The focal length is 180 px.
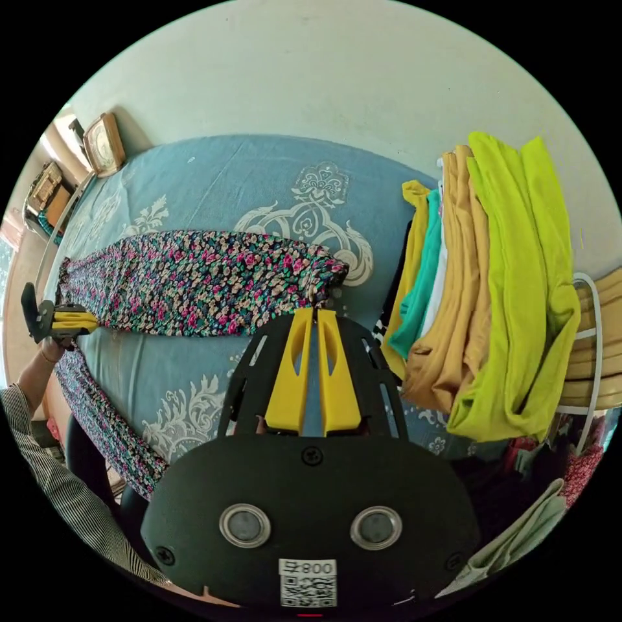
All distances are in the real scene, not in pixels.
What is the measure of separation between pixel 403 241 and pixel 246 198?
1.091 feet

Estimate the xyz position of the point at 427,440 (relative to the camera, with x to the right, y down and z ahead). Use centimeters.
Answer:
(21.6, 23.3, 25.5)

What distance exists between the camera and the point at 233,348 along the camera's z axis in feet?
0.888

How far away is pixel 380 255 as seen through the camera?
0.313 meters

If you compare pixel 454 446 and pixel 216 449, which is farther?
pixel 454 446

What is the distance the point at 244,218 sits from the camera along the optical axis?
0.310 meters

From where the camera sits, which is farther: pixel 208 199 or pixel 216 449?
pixel 208 199

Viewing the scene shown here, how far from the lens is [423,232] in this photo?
0.255 m

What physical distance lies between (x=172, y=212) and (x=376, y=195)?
0.466 metres

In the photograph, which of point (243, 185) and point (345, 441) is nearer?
point (345, 441)

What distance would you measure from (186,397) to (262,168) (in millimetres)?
502

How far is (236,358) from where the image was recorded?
268mm

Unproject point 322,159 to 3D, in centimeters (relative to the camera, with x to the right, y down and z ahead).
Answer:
(2.3, -38.4, 34.7)

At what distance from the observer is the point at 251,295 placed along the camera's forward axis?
0.284 metres

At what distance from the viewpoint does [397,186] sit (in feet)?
1.142

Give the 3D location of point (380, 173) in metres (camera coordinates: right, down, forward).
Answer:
(0.168, -0.355, 0.352)

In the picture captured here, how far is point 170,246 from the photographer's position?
292mm

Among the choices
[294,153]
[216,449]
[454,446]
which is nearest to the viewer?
[216,449]

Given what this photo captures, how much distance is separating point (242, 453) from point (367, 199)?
434 mm

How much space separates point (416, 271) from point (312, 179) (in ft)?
0.969

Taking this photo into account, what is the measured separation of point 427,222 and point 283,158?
361 millimetres

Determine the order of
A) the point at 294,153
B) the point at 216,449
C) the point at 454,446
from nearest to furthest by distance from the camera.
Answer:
the point at 216,449 → the point at 454,446 → the point at 294,153

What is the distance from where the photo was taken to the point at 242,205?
314 mm
